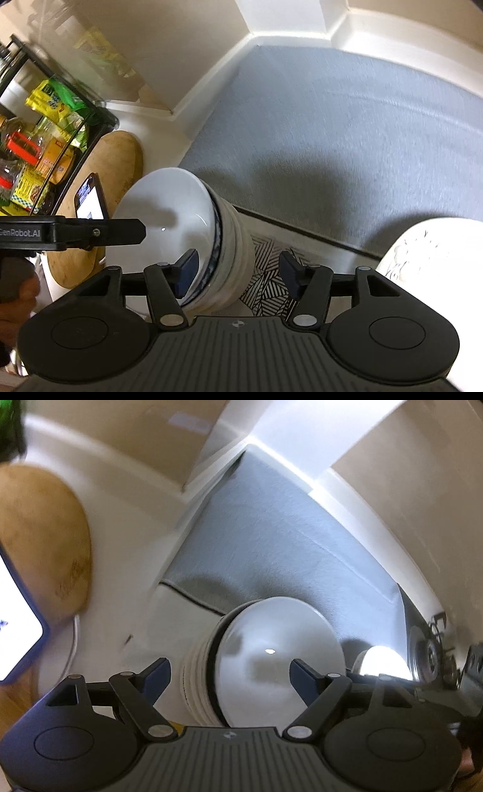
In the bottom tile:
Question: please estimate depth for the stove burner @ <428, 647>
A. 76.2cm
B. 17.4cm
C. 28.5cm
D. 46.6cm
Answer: D.

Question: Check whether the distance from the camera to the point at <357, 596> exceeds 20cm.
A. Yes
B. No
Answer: A.

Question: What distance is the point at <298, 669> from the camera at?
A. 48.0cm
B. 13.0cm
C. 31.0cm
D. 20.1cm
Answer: B.

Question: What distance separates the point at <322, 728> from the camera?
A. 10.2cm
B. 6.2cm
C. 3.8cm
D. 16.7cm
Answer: B.

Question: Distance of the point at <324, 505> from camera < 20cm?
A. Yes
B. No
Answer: B.

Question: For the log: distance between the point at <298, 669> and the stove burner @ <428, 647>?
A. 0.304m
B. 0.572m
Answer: B.

